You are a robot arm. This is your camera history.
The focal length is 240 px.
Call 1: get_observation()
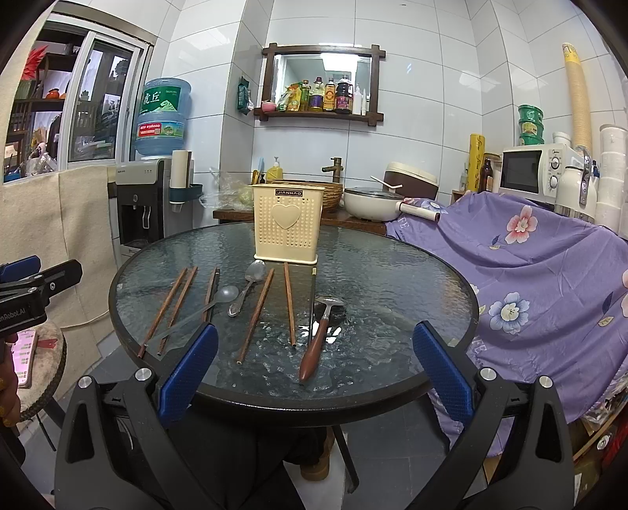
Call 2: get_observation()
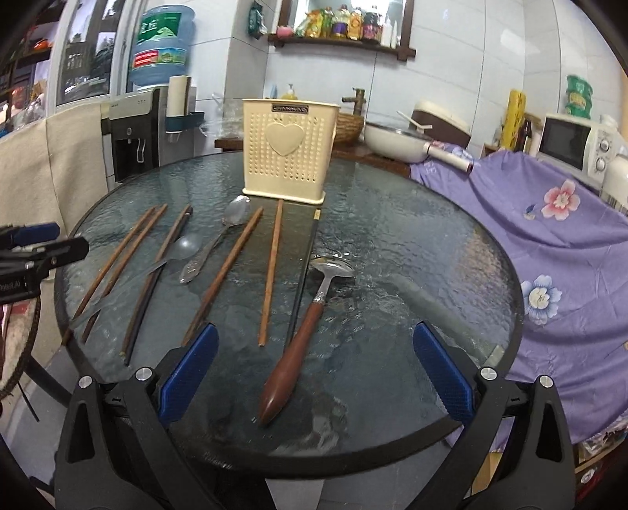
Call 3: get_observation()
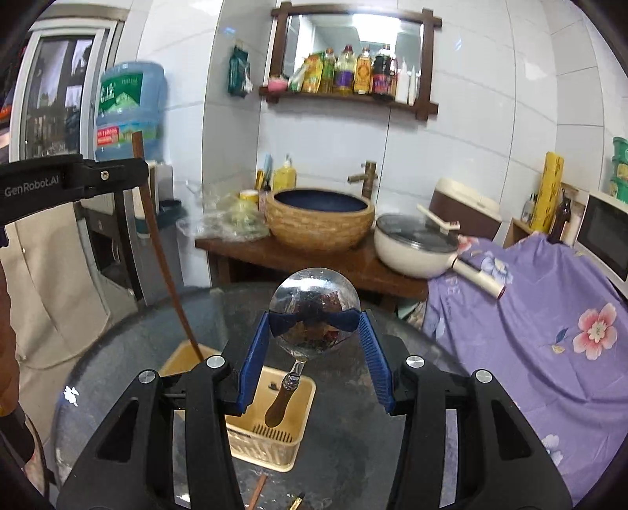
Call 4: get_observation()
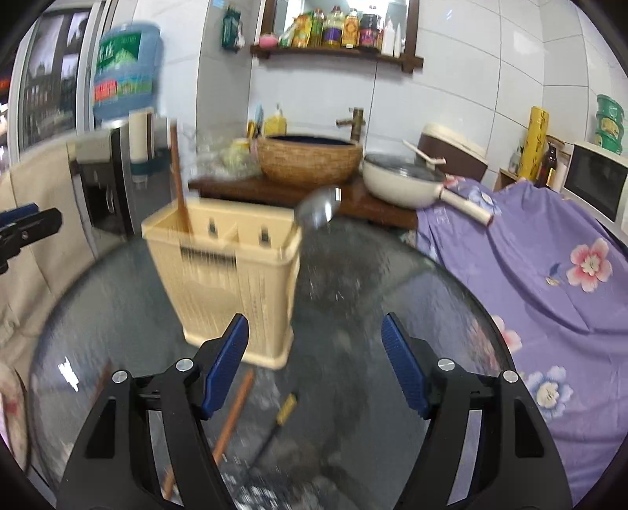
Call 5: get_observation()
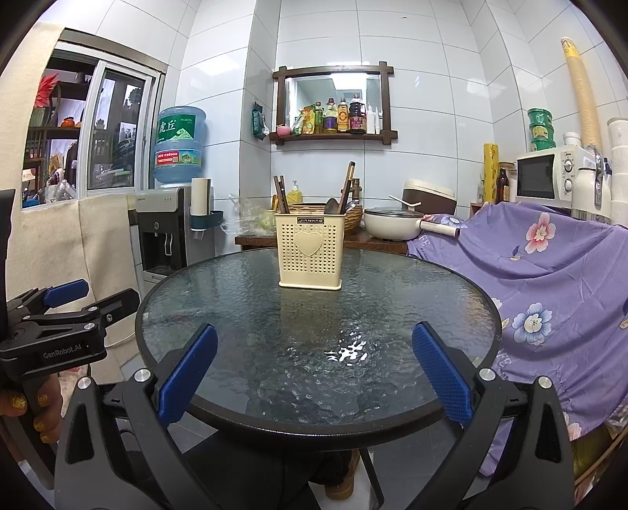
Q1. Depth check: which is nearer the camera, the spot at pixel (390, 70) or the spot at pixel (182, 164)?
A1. The spot at pixel (182, 164).

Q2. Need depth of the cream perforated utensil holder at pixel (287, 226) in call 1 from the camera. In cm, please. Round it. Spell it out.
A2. Forty-eight centimetres.

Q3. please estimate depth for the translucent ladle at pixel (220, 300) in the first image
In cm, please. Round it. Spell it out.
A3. Thirty-two centimetres.

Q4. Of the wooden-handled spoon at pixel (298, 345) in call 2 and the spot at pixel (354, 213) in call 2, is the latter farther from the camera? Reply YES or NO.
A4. YES.

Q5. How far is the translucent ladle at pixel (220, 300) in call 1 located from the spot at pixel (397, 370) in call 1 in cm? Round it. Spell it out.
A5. Twenty-five centimetres.

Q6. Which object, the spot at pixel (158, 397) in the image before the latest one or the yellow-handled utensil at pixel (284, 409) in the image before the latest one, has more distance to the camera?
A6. The yellow-handled utensil at pixel (284, 409) in the image before the latest one.

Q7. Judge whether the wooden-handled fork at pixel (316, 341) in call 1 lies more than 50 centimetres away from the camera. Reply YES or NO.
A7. NO.

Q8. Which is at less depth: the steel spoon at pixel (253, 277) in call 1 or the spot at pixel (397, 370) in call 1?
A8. The spot at pixel (397, 370) in call 1.

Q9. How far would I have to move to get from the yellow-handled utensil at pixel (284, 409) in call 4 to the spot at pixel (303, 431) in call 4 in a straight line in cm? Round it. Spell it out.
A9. Three centimetres.

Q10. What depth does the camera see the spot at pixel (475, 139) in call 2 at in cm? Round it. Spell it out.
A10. One hundred two centimetres.

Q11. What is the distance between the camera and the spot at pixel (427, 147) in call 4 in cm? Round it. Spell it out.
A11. Seventy-eight centimetres.

